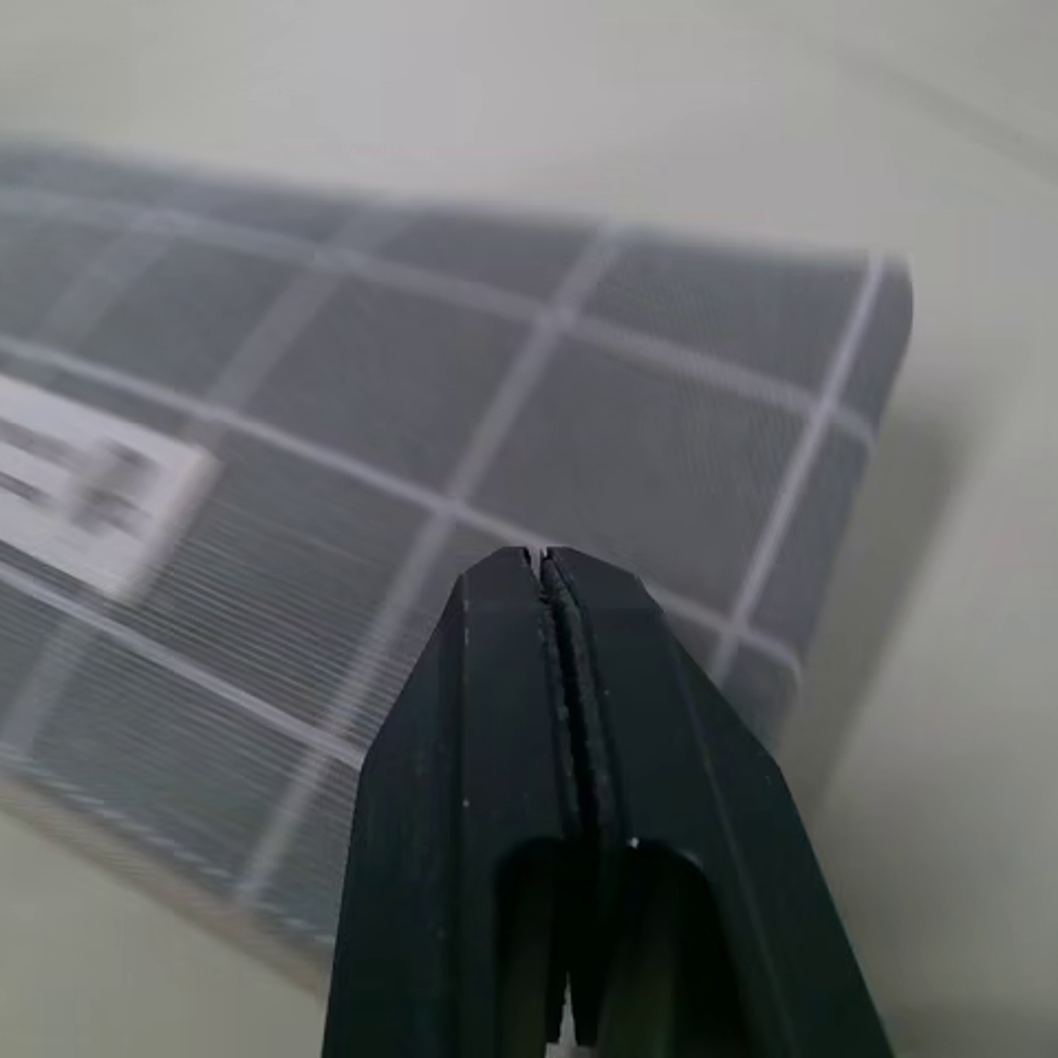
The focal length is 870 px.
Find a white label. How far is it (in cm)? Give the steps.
Position in the image: (71, 483)
Edges: (13, 545), (85, 405)
Span in the image = √((85 − 13)² + (545 − 405)²) = 157 px
True span ≈ 2.5 cm
Depth = focal length × true span / span in the image = 870 × 2.5 / 157 = 13.9 cm
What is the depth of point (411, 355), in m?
0.133
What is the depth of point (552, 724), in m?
0.066
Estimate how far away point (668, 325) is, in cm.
12.6
